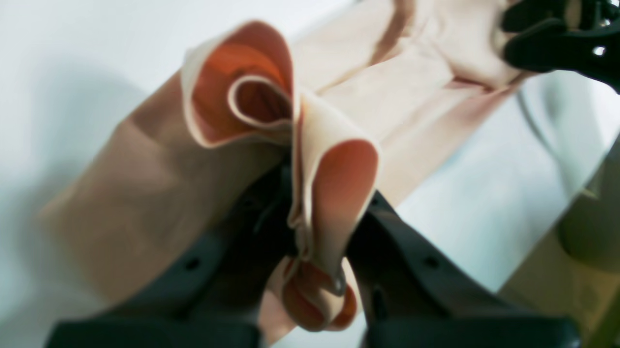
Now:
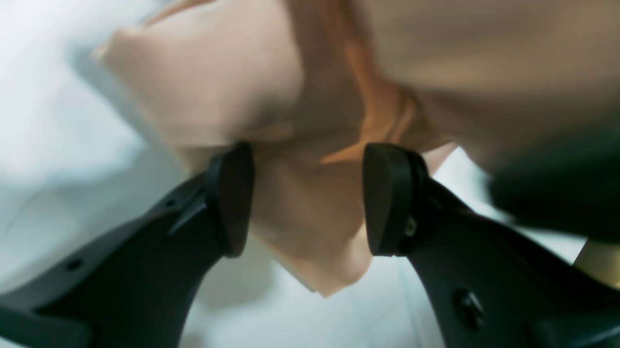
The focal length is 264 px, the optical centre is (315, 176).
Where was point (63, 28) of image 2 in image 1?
[186, 43]
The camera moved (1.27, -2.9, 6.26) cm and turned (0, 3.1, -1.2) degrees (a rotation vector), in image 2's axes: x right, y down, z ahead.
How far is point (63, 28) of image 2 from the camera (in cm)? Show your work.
Same point in image 1: (186, 43)
Lens distortion: small
Corrected for the turn = (186, 43) rotated by (0, -3.1, 1.2) degrees = (171, 36)
Disparity in x = 171 - 63 = 108 px
Pixels from centre = 171 - 315 = -144 px
Depth = (focal length * move right - pixels from centre * move ahead) / disparity = (264 * 1.27 - (-144) * 6.26) / 108 = (335.28 - (-901.44)) / 108 = 1236.72 / 108 = 11.5 cm
